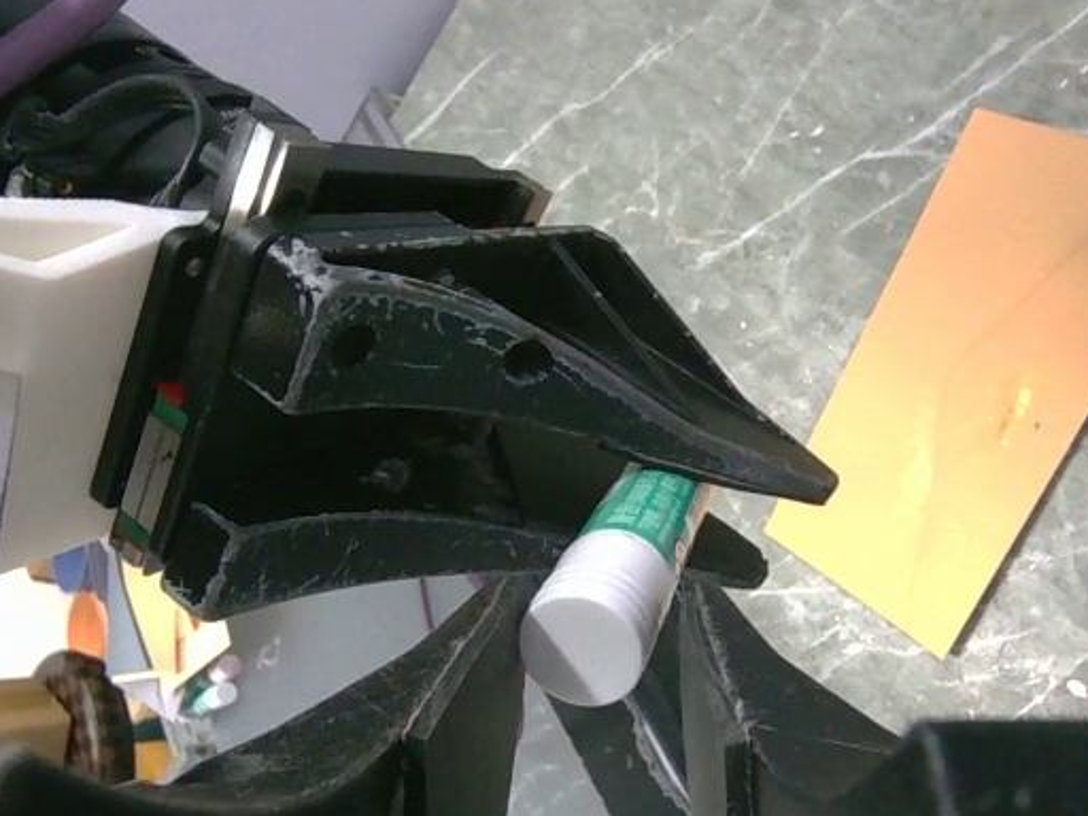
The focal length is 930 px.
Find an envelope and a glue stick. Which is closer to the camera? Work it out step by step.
Envelope: at (1059, 219), depth: about 38.2 cm
Glue stick: at (596, 610), depth: about 13.7 cm
Compare the depths: 13.7 < 38.2
Closer: glue stick
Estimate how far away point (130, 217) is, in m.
0.126
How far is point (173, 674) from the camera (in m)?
0.787
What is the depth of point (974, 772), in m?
0.033
